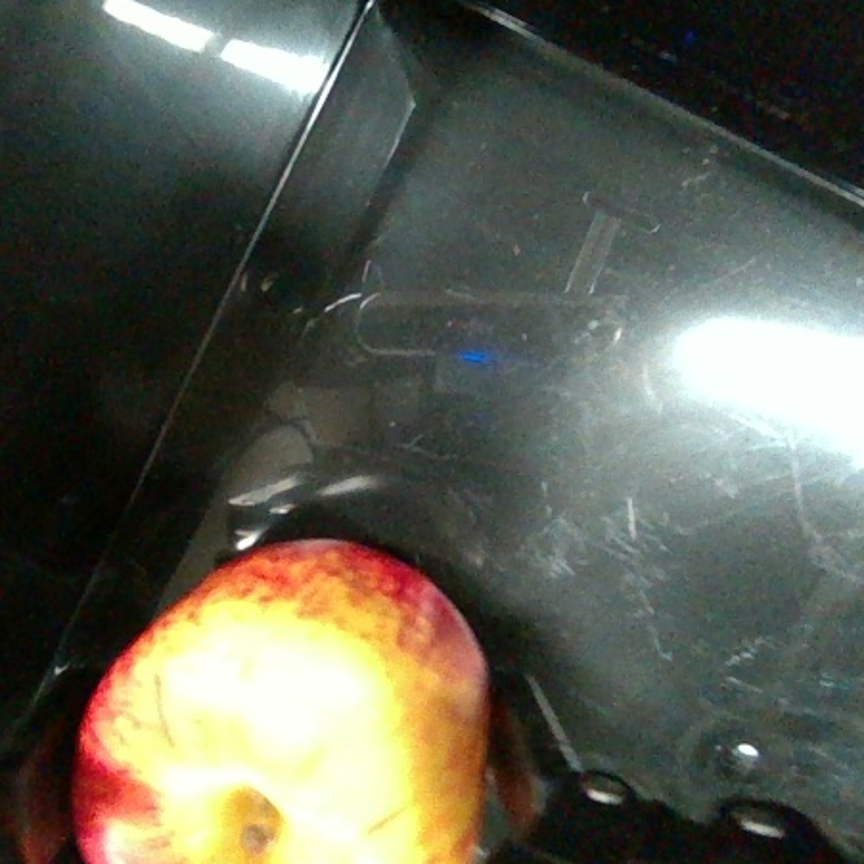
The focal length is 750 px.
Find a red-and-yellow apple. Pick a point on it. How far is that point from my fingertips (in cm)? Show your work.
Where the fingertips would meet: at (296, 720), depth ≈ 16.4 cm
Red-and-yellow apple: at (284, 719), depth ≈ 11.1 cm
Forward = object depth - fingertip depth = 11.1 - 16.4 = -5.3 cm
Right of the fingertips ≈ 0.2 cm
Down from the fingertips ≈ -2.0 cm
Total distance = sqrt(forward^2 + right^2 + down^2) = sqrt((-5.3)^2 + 0.2^2 + (-2.0)^2) = 5.7 cm
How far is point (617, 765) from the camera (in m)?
0.161
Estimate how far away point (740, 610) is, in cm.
15.1
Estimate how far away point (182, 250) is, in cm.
13.2
